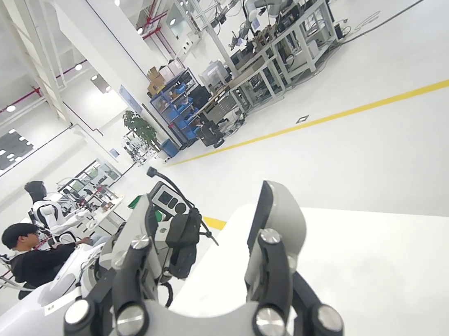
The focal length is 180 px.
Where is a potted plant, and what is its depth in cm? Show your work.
Pixel: (134, 121)
Edge pixels: (124, 113), (159, 143)
Size in pixels = √((159 − 124)² + (143 − 113)²) = 46 px
Actual size ≈ 127.7 cm
Depth = focal length × actual size ÷ size in pixels = 180 × 127.7 ÷ 46 = 499.7 cm
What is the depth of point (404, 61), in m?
1.763
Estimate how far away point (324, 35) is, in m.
3.226
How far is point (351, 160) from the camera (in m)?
1.361
